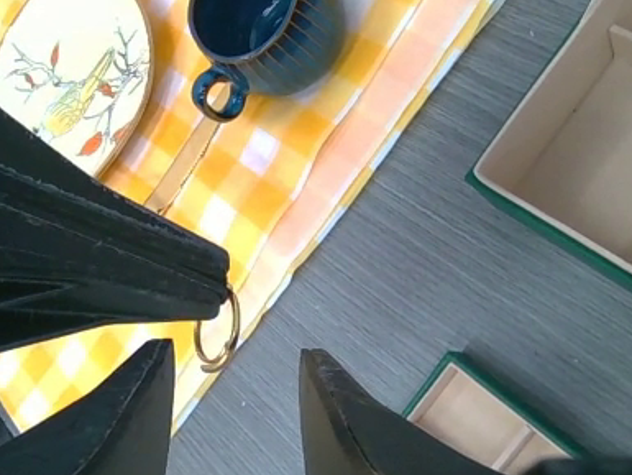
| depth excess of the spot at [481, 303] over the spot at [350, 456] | 10.1 inches |
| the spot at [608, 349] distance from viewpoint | 12.1 inches |
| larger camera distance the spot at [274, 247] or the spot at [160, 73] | the spot at [160, 73] |
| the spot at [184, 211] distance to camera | 17.2 inches |
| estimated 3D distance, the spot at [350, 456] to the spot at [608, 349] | 10.3 inches |
